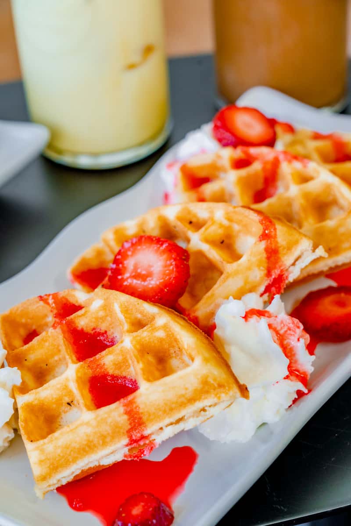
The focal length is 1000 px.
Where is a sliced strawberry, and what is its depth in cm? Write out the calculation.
Pixel: (150, 270)
Edges: (110, 267), (189, 273)
Size in pixels = √((189 − 110)² + (273 − 267)²) = 79 px
Actual size ≈ 3.0 cm
Depth = focal length × actual size ÷ size in pixels = 1000 × 3.0 ÷ 79 = 38.0 cm
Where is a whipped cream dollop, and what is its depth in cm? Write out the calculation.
Pixel: (259, 365)
Edges: (246, 441), (276, 295)
Size in pixels = √((276 − 246)² + (441 − 295)²) = 149 px
Actual size ≈ 5.4 cm
Depth = focal length × actual size ÷ size in pixels = 1000 × 5.4 ÷ 149 = 36.2 cm
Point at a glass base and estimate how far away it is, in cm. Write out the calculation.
Pixel: (109, 157)
Edges: (45, 157), (165, 142)
Size in pixels = √((165 − 45)² + (157 − 142)²) = 121 px
Actual size ≈ 6.6 cm
Depth = focal length × actual size ÷ size in pixels = 1000 × 6.6 ÷ 121 = 54.5 cm
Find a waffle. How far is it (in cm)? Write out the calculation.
Pixel: (210, 253)
Edges: (88, 249), (322, 253)
Size in pixels = √((322 − 88)² + (253 − 249)²) = 234 px
Actual size ≈ 9.4 cm
Depth = focal length × actual size ÷ size in pixels = 1000 × 9.4 ÷ 234 = 40.2 cm
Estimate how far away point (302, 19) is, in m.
0.520
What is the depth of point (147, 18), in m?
0.497
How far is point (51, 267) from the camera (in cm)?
44.2
